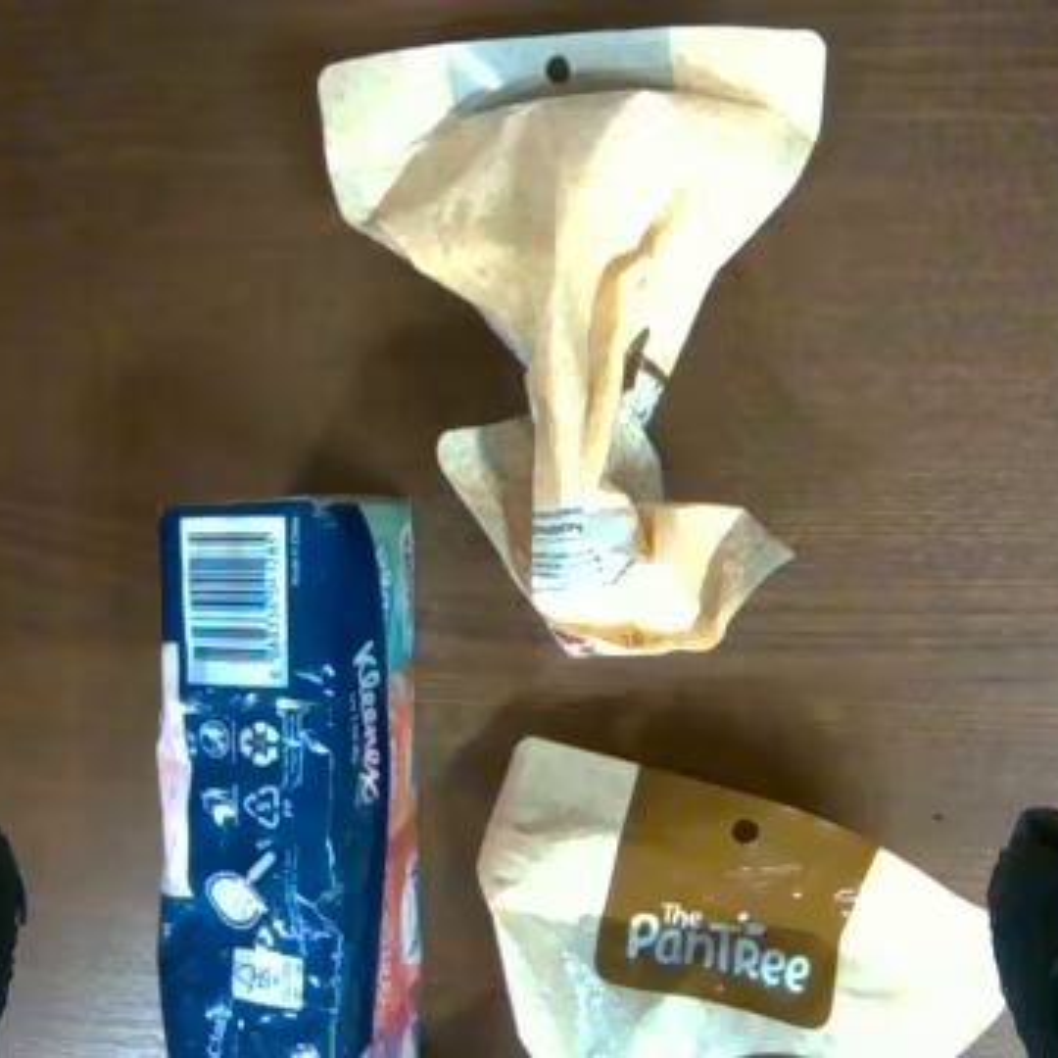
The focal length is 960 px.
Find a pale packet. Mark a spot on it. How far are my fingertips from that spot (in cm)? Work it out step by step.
Where the fingertips would meet: at (524, 868), depth ≈ 9.5 cm
Pale packet: at (718, 930), depth ≈ 27.8 cm
Ahead = object depth − fingertip depth = 27.8 − 9.5 = 18.3 cm
Right of the fingertips ≈ 5.5 cm
Down from the fingertips ≈ 8.3 cm
Straight-line distance = √(ahead² + right² + down²) = √(18.3² + 5.5² + 8.3²) = 20.8 cm
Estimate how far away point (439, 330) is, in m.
0.32
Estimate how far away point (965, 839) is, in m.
0.29
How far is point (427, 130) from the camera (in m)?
0.30
